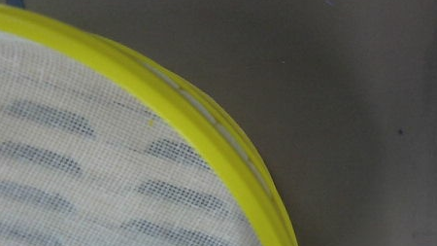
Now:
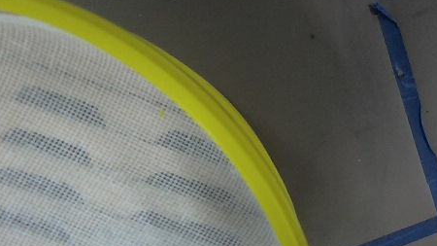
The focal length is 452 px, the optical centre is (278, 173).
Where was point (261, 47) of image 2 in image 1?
[350, 128]
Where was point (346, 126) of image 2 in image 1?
[406, 225]
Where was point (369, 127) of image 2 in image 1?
[428, 233]
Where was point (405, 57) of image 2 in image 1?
out of view
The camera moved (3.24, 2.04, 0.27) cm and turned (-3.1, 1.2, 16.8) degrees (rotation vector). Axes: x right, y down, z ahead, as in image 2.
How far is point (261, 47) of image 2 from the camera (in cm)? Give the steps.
Same point in image 1: (350, 128)
Lens distortion: small
Without the rotation = (350, 128) rotated by (3.1, -1.2, -16.8) degrees = (321, 86)
Shift in x = 321 − 261 = 60 px
Pixels from centre = 321 − 278 = 43 px
Depth = (focal length × move right − pixels from centre × move ahead) / shift = (452 × 3.24 − 43 × 0.27) / 60 = (1464.48 − 11.61) / 60 = 1452.87 / 60 = 24.2 cm
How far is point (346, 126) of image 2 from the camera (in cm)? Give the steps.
Same point in image 1: (406, 225)
Lens distortion: small
Without the rotation = (406, 225) rotated by (3.1, -1.2, -16.8) degrees = (402, 163)
Shift in x = 402 − 346 = 56 px
Pixels from centre = 402 − 278 = 124 px
Depth = (focal length × move right − pixels from centre × move ahead) / shift = (452 × 3.24 − 124 × 0.27) / 56 = (1464.48 − 33.48) / 56 = 1431 / 56 = 25.6 cm
